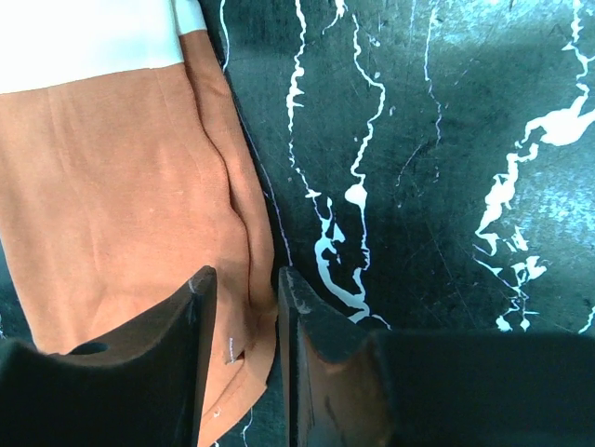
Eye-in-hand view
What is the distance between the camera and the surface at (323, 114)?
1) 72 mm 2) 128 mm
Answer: 2
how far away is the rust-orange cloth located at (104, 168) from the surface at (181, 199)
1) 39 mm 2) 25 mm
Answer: 1
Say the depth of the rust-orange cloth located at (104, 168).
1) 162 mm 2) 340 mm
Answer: 1
